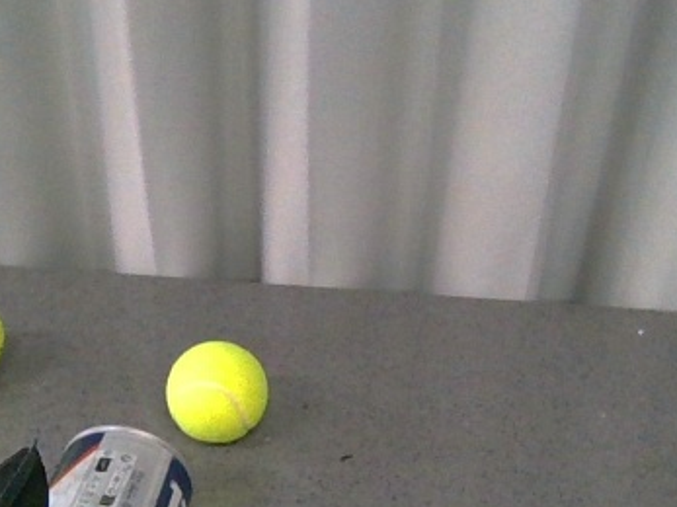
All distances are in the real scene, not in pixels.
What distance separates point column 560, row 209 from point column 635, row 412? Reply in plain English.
roughly 19.6 cm
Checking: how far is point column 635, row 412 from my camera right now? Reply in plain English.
I'd say 57.1 cm.
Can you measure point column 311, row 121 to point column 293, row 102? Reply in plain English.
My estimate is 2.1 cm.
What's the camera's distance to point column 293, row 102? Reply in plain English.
That's 63.4 cm.
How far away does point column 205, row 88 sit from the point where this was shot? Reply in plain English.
Depth: 64.5 cm.
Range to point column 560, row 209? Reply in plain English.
Somewhere near 69.0 cm.
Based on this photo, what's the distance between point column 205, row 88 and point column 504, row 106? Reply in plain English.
They're about 24.2 cm apart.
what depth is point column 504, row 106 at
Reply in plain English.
63.6 cm from the camera.
